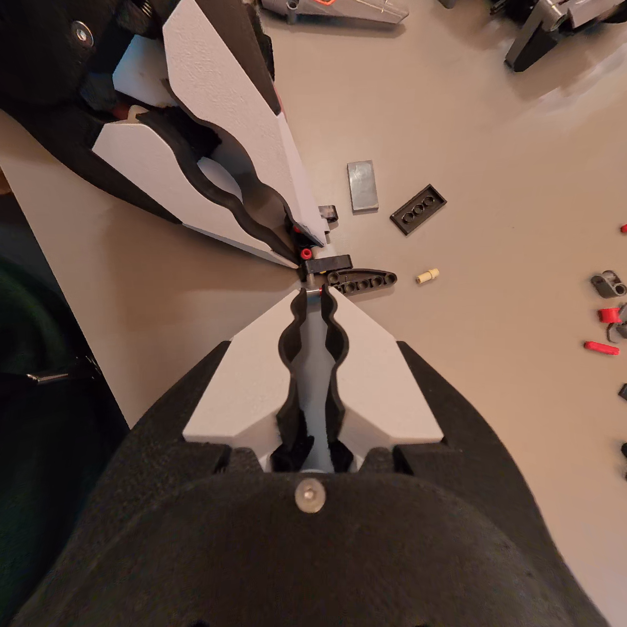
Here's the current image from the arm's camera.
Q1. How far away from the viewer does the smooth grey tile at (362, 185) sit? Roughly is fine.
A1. about 16 cm

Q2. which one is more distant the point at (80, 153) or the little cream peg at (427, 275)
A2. the little cream peg at (427, 275)

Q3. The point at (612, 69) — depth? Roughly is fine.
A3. about 17 cm

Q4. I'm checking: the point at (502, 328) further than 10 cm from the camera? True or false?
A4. true

